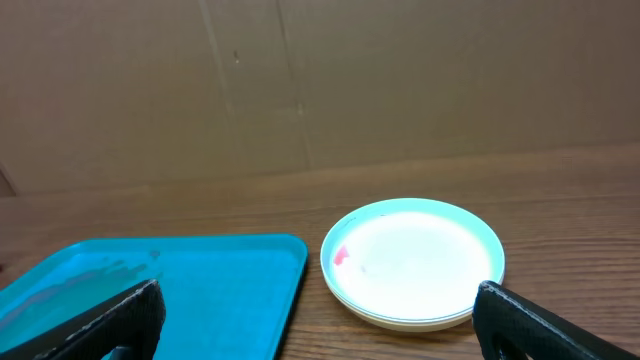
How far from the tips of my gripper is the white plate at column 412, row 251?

11.7 inches

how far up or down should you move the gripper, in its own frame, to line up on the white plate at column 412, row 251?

down by 6.1 inches

